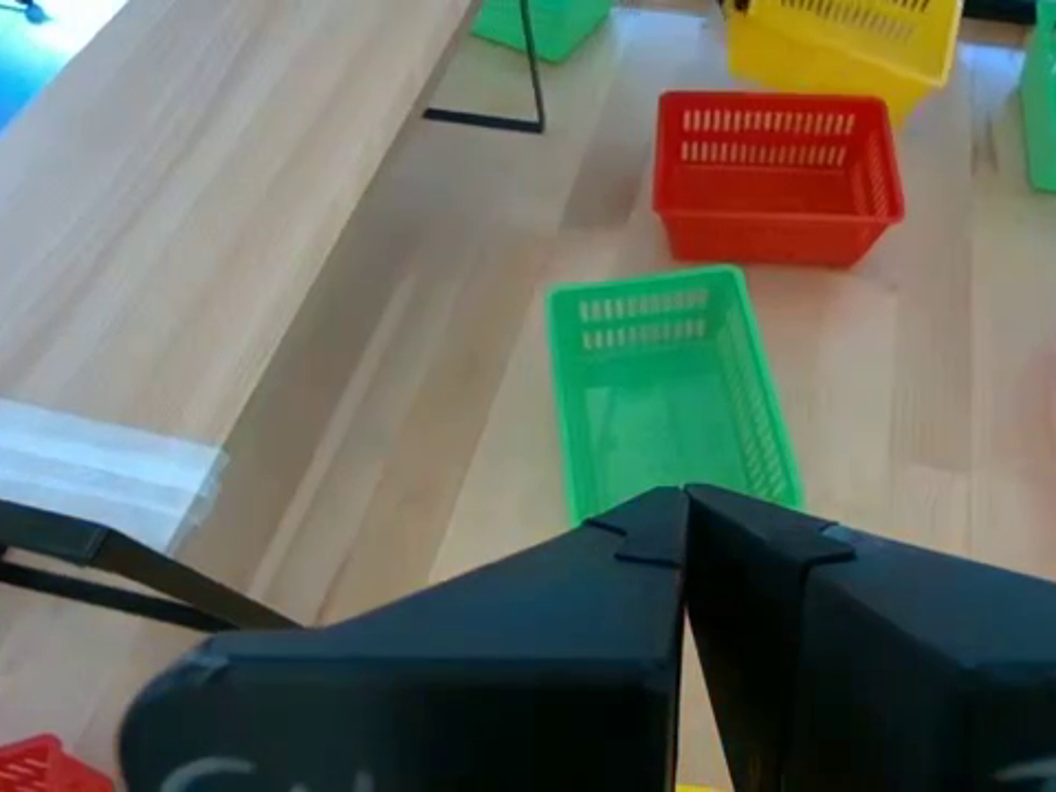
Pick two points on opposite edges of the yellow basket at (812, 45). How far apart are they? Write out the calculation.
Physical size: about 15.4 cm
Edges: (731, 62), (949, 62)
Apparent size = 949 - 731 = 218 px
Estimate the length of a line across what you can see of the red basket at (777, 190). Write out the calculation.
Physical size: about 11.8 cm
Edges: (776, 261), (782, 96)
Apparent size = sqrt((782 - 776)^2 + (261 - 96)^2) = 165 px
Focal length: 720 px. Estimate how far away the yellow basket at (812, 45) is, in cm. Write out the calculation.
Distance from the camera = focal length * physical size / apparent size = 720 * 15.4 / 218 = 50.9 cm
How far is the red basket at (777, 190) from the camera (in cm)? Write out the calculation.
Distance from the camera = focal length * physical size / apparent size = 720 * 11.8 / 165 = 51.5 cm
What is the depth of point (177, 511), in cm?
25.3
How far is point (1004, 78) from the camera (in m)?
0.60
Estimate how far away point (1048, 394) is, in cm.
44.5
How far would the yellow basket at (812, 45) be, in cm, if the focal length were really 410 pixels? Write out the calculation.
Distance from the camera = focal length * physical size / apparent size = 410 * 15.4 / 218 = 29.0 cm
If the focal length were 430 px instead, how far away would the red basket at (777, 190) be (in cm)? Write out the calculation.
Distance from the camera = focal length * physical size / apparent size = 430 * 11.8 / 165 = 30.8 cm
